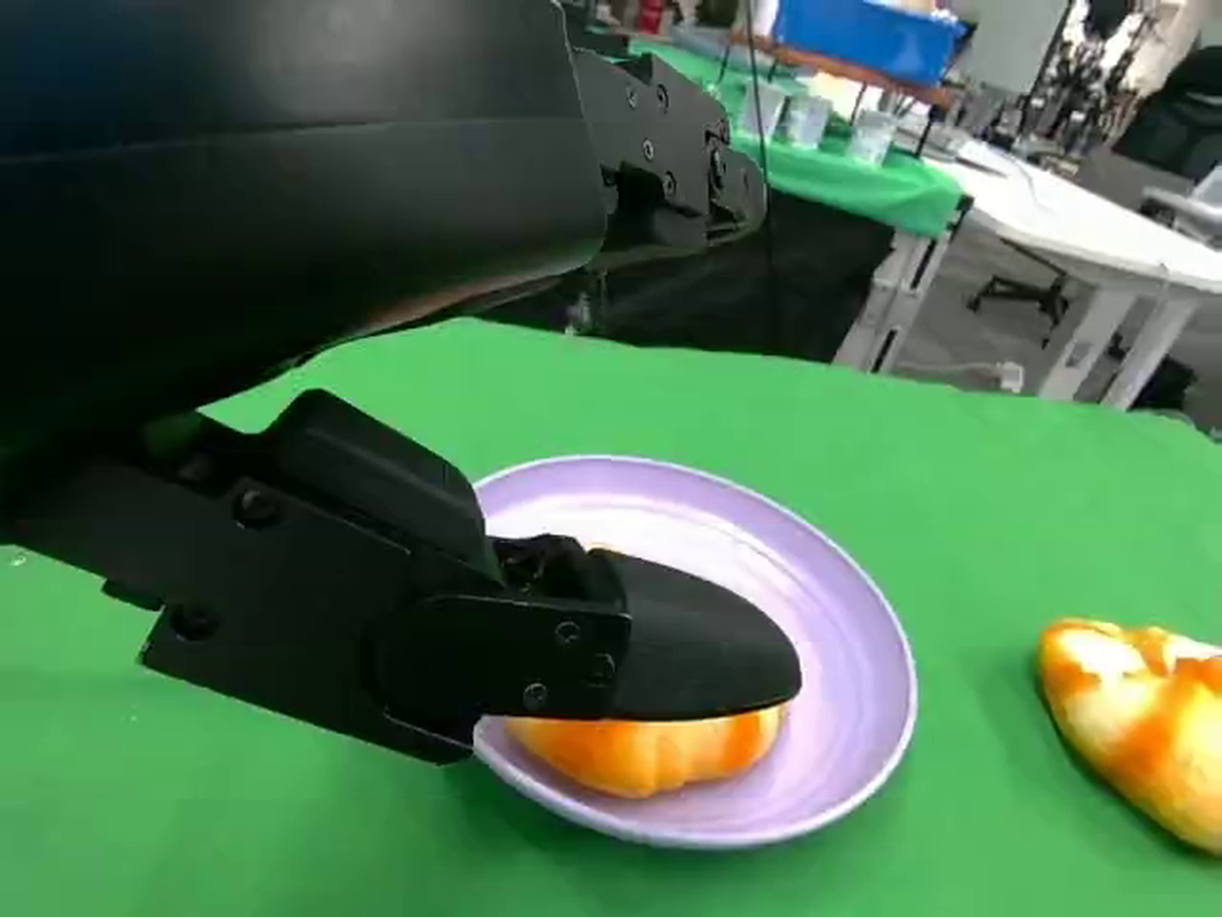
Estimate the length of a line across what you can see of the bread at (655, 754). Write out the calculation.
Actual size ≈ 7.6 cm
Opposite edges: (542, 760), (767, 750)
Apparent size = √((767 − 542)² + (760 − 750)²) = 225 px
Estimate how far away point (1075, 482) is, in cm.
50.1
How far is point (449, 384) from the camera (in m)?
0.435
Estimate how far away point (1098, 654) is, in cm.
31.1
